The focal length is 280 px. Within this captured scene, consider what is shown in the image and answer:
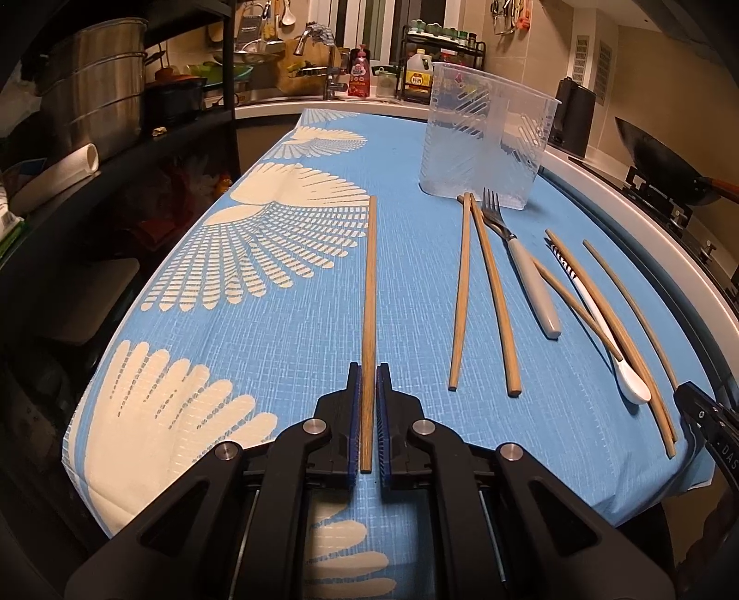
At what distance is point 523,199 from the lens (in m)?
0.304

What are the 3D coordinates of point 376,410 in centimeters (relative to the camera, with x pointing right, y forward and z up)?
(0.3, 10.9, -4.4)

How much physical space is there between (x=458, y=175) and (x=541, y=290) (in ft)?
0.591

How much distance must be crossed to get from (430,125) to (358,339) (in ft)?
0.807

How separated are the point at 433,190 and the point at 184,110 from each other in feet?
2.329

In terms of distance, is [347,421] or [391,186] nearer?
[347,421]

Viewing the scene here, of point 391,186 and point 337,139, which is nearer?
point 391,186

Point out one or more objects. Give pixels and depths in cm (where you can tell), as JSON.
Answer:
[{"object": "white spoon", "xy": [632, 385]}, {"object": "clear plastic divided holder", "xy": [485, 138]}, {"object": "grey handle", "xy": [522, 258], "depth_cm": 19.5}, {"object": "wooden chopstick", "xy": [369, 286], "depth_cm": 17.6}]

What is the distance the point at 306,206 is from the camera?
0.822ft

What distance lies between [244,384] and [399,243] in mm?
153

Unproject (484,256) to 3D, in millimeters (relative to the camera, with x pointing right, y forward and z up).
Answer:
(90, 210, 35)

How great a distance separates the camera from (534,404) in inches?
4.68

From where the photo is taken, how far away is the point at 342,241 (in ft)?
0.695

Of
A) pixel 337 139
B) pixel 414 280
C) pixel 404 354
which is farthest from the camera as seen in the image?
pixel 337 139

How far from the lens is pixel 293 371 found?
0.414 feet

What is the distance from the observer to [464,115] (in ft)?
0.783

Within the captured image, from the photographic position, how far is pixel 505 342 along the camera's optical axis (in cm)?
14.4

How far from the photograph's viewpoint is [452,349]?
0.470 ft
